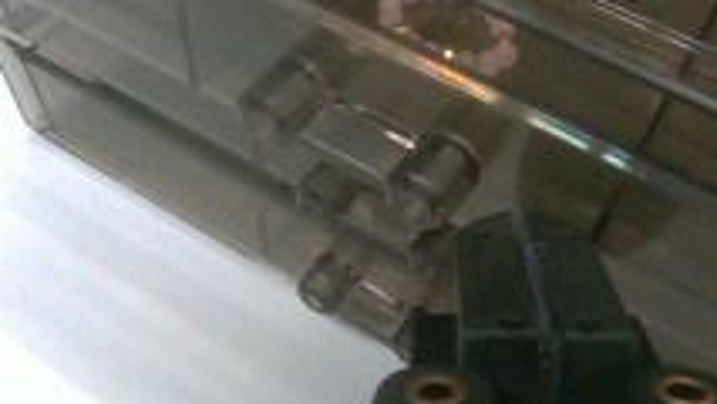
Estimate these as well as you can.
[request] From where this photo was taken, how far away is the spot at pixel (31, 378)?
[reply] roughly 176 millimetres
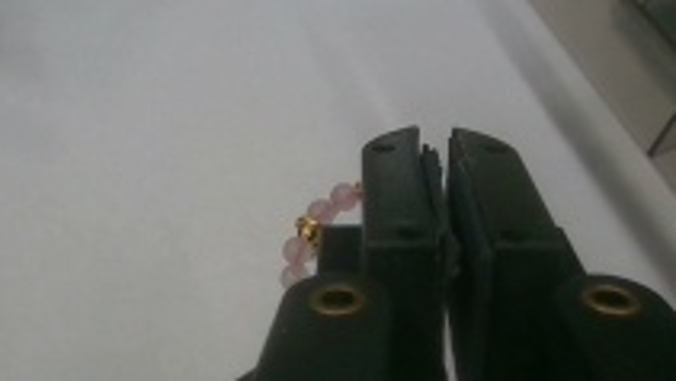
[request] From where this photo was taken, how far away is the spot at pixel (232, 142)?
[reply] roughly 240 millimetres
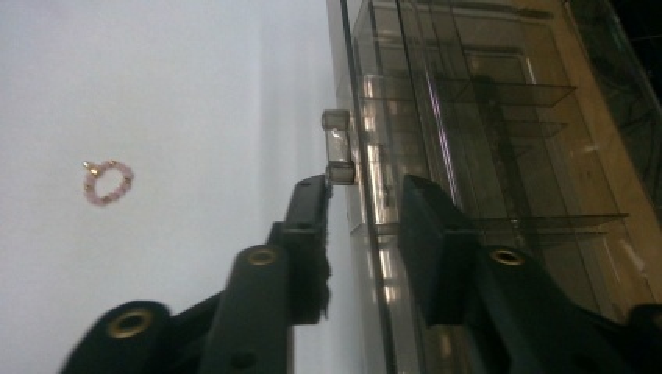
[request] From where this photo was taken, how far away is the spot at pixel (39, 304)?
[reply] roughly 181 millimetres
